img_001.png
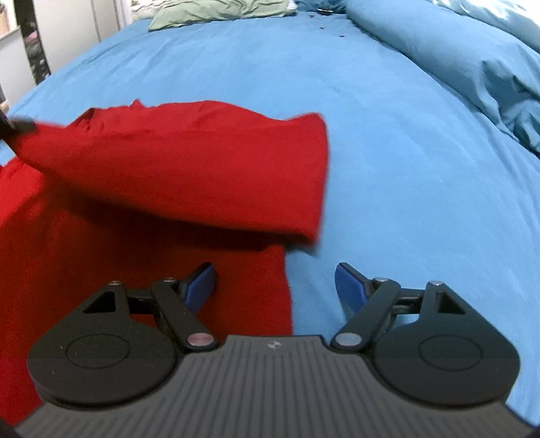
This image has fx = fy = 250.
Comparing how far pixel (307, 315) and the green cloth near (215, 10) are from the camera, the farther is the green cloth near (215, 10).
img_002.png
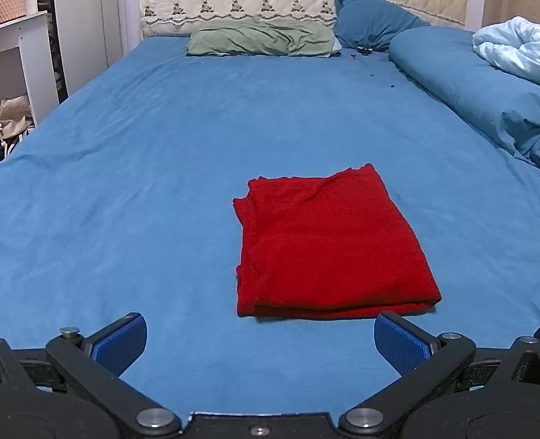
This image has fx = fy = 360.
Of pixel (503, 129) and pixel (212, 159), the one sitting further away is pixel (503, 129).
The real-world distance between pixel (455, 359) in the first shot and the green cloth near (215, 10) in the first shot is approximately 42 inches.
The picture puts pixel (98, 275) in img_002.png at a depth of 15 inches.
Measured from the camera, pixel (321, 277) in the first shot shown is 6 inches away.
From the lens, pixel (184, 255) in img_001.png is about 6 inches away.
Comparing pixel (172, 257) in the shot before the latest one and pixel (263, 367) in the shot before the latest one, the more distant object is pixel (172, 257) in the shot before the latest one.
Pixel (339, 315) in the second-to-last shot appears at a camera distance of 5 inches.
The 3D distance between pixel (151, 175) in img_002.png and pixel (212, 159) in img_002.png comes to 4 inches.
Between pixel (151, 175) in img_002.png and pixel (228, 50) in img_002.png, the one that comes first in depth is pixel (151, 175) in img_002.png.
